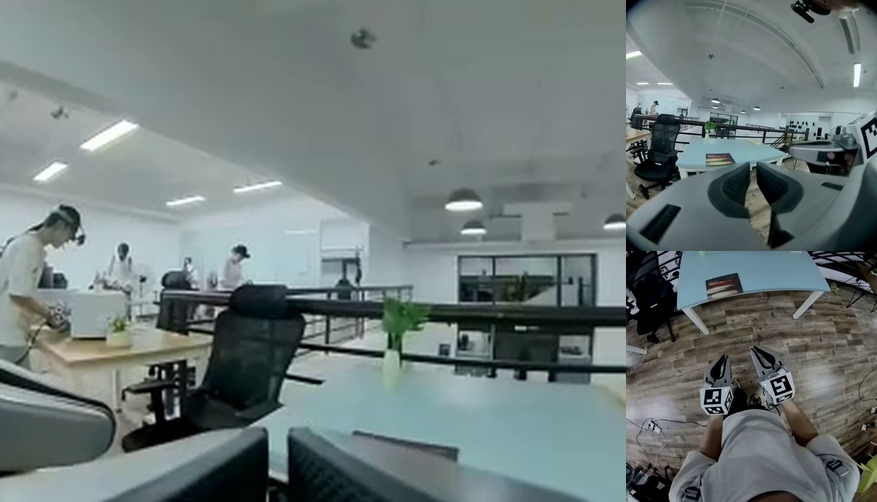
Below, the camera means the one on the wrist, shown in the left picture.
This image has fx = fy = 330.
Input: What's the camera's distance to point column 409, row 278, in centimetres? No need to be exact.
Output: 736 centimetres
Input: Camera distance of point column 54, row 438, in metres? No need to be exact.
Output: 0.10 metres
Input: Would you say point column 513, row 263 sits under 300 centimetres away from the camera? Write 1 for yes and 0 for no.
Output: 0
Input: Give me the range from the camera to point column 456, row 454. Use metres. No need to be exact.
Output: 0.58 metres
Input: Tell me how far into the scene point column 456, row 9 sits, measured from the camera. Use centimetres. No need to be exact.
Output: 250 centimetres
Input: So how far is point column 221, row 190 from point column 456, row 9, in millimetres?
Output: 4701 millimetres
